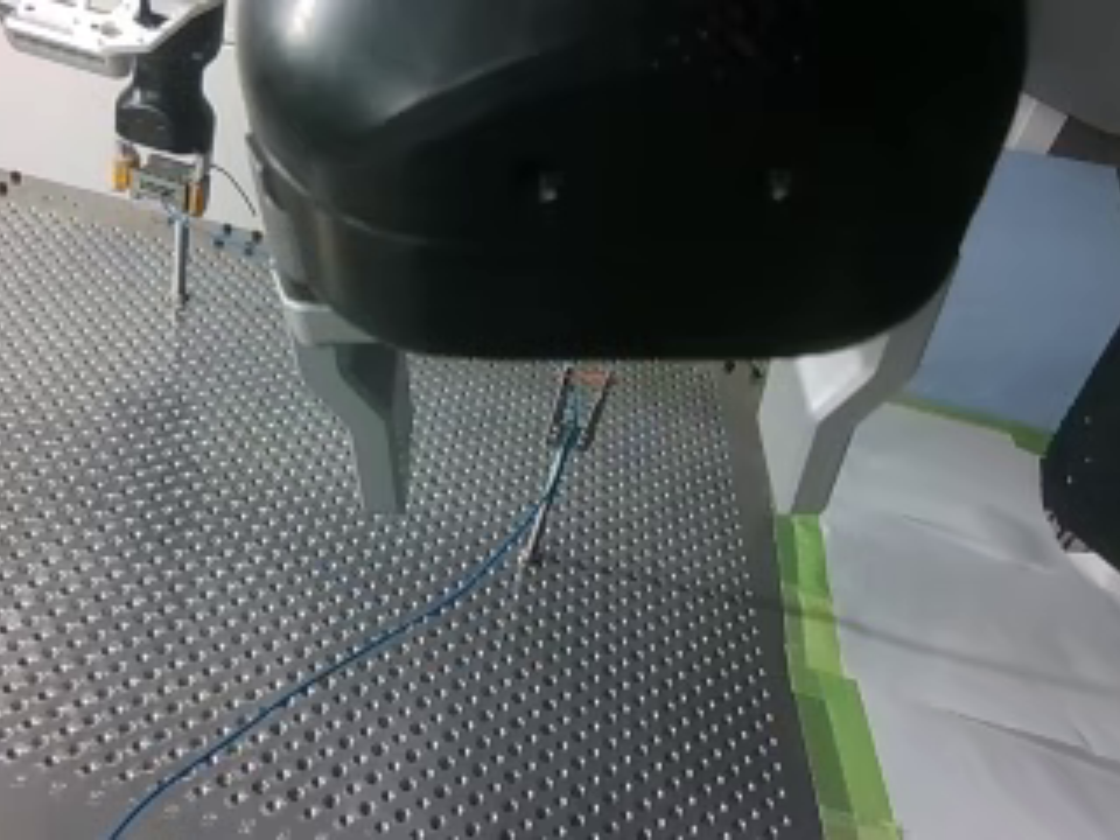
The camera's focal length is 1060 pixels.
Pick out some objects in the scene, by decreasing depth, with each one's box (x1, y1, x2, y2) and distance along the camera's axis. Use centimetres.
green tape: [892, 396, 1054, 455]; 114.4 cm
green tape: [774, 518, 900, 840]; 68.5 cm

